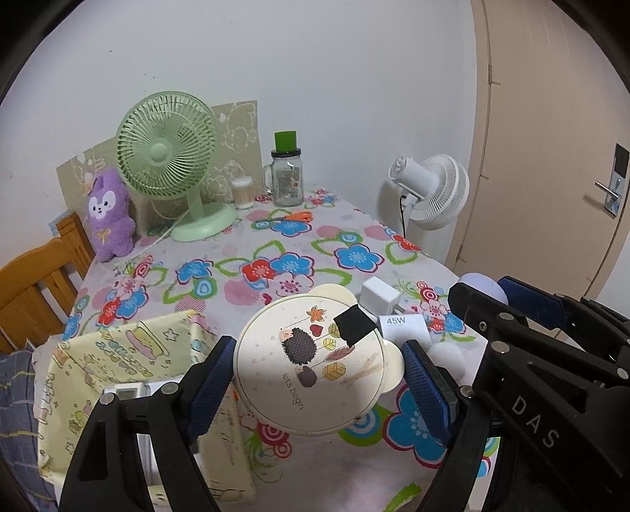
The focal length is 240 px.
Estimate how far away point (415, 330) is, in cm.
25.0
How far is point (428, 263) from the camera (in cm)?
38.8
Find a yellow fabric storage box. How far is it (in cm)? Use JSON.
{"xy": [118, 366], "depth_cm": 17.6}
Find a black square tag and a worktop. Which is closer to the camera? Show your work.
Black square tag: at (354, 324), depth: about 11.9 cm
Worktop: at (276, 244), depth: about 44.3 cm
Compare the depths: 11.9 < 44.3
Closer to the camera: black square tag
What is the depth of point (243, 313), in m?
0.310
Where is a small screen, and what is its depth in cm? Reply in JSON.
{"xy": [126, 392], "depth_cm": 17.7}
